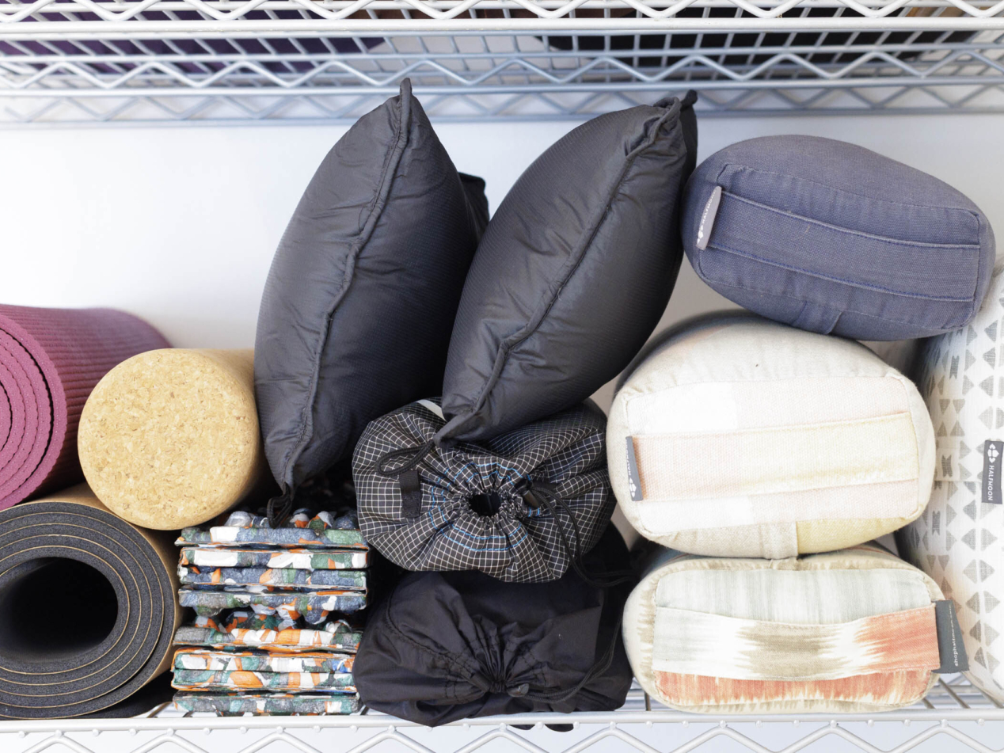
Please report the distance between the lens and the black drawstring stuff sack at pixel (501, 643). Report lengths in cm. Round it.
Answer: About 56 centimeters.
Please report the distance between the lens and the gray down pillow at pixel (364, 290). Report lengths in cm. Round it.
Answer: About 58 centimeters.
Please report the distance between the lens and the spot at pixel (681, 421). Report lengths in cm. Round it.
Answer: About 56 centimeters.
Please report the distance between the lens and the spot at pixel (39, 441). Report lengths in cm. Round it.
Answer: About 59 centimeters.
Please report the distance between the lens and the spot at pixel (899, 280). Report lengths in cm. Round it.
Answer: About 55 centimeters.
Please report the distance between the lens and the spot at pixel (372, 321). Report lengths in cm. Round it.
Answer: About 58 centimeters.
